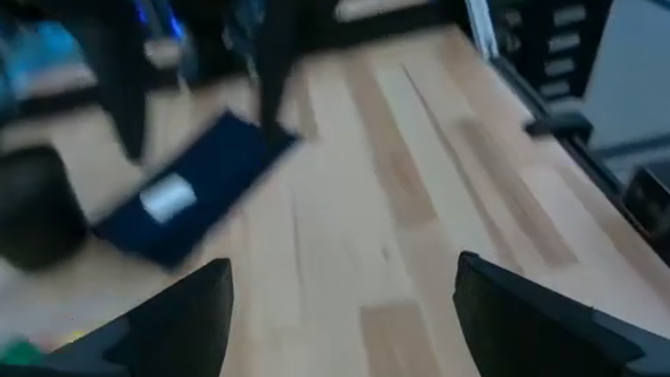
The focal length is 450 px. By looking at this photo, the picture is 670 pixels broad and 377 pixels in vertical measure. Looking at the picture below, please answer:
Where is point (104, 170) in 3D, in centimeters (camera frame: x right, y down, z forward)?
(-29.6, -2.3, 55.1)

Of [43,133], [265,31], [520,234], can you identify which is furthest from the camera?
[43,133]

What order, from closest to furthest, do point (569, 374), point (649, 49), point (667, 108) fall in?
point (569, 374) < point (667, 108) < point (649, 49)

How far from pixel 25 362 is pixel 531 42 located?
2.505ft

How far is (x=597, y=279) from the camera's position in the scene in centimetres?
34.9

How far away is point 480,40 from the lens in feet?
2.041

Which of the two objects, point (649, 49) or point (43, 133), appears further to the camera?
point (649, 49)

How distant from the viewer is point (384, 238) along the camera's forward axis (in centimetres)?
40.6

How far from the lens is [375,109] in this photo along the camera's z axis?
22.05 inches

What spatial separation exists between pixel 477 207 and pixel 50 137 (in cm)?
59.9

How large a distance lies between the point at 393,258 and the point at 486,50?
1.205 feet

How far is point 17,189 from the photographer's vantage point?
0.400 m

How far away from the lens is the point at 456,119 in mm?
521

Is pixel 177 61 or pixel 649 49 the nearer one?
pixel 177 61

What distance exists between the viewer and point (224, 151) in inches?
20.72

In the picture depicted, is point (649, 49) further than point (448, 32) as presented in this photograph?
Yes

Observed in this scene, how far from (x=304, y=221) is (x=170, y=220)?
0.140 m

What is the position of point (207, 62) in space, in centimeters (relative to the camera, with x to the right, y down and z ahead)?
(-19.1, -18.8, 65.9)

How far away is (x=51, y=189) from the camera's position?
39.3cm

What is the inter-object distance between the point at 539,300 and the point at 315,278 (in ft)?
1.028

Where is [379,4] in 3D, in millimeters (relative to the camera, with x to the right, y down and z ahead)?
(71, -304, 753)

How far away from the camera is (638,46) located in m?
2.193
